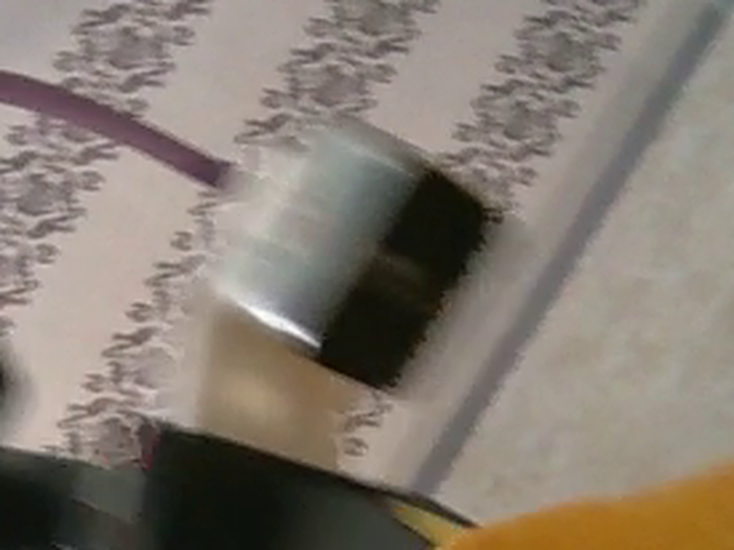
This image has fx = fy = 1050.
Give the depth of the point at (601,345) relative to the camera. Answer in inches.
25.4 inches from the camera.

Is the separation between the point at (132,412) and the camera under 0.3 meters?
No.

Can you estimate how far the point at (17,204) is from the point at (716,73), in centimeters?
47.6 centimeters

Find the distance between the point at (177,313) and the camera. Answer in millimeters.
748 millimeters from the camera.

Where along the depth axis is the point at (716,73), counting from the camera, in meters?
Maybe 0.739 meters.

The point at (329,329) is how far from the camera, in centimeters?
Close to 19.2 centimeters.

